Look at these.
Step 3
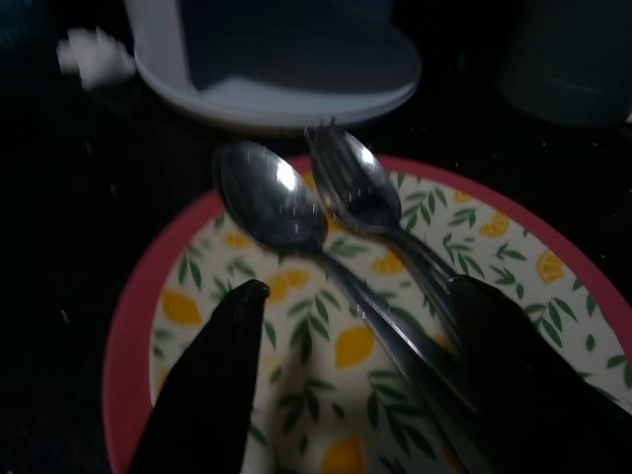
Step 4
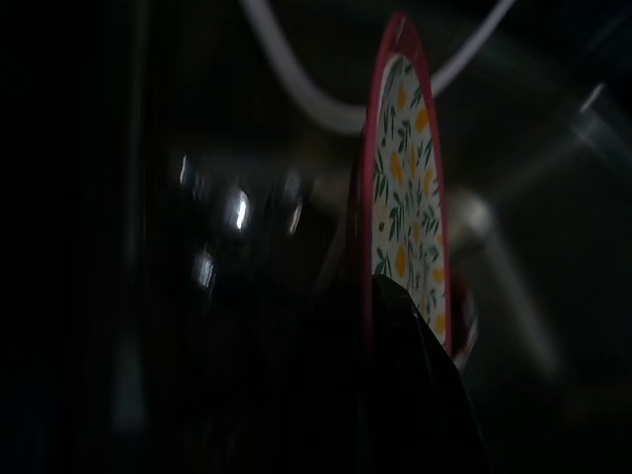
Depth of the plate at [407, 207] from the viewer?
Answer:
The plate at [407, 207] sits about 7.6 in away.
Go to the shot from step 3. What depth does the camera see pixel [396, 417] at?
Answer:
The camera is 5.5 in from pixel [396, 417].
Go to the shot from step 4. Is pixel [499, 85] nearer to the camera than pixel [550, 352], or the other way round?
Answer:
Pixel [499, 85] is in front.
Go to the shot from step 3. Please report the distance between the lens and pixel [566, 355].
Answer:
Roughly 6.2 in.
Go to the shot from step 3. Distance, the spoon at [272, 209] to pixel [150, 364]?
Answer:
Around 3.3 in.
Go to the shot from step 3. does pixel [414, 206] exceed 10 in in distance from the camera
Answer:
no
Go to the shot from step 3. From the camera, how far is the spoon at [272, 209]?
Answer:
That's 7.4 in.
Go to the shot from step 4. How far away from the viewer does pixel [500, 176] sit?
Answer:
About 20.0 in from the camera.
